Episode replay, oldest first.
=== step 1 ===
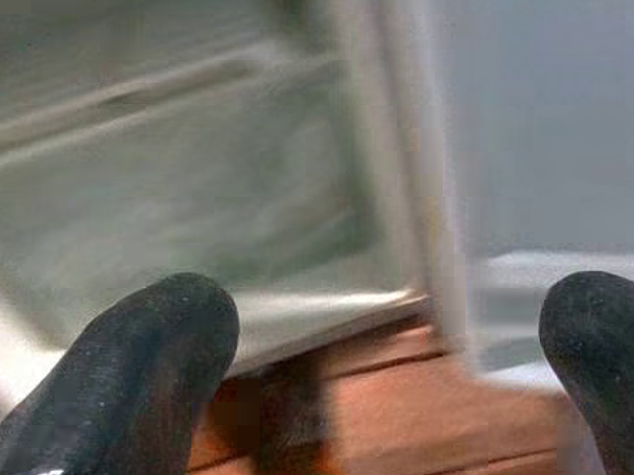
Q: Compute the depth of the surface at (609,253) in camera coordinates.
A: 32.2 centimeters.
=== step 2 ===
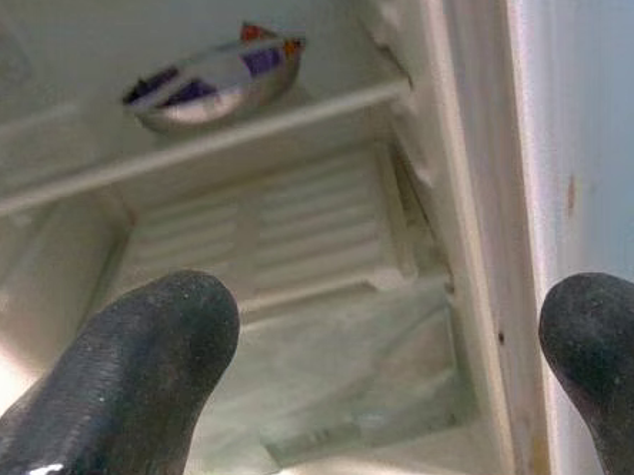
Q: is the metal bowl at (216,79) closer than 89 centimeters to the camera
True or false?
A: True.
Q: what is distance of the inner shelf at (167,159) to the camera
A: 46.6 centimeters.
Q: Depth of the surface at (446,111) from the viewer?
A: 31.9 centimeters.
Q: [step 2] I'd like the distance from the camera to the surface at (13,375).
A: 50.2 centimeters.
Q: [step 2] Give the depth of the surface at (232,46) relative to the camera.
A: 52.5 centimeters.
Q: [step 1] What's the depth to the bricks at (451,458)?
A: 50.7 centimeters.
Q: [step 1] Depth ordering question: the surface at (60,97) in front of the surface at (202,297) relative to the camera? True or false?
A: False.
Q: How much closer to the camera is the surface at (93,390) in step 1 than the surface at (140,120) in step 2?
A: 41.8 centimeters.
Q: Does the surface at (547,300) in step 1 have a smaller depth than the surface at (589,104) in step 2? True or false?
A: True.
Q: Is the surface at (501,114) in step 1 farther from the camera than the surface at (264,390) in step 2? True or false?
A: False.
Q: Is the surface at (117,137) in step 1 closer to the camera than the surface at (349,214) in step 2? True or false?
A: True.
